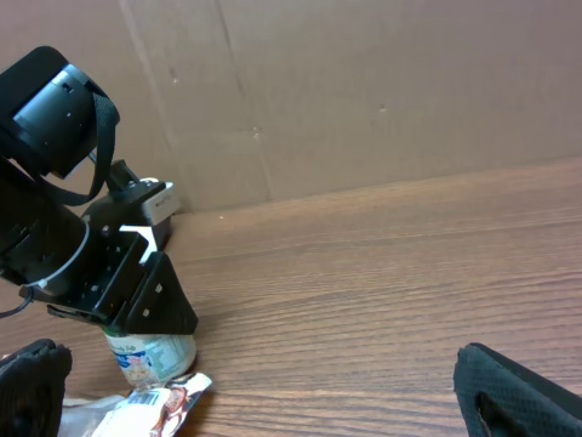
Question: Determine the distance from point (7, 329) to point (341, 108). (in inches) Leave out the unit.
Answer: 21.2

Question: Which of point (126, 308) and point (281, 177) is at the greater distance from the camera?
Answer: point (281, 177)

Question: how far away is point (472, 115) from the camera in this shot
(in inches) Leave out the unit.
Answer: 21.8

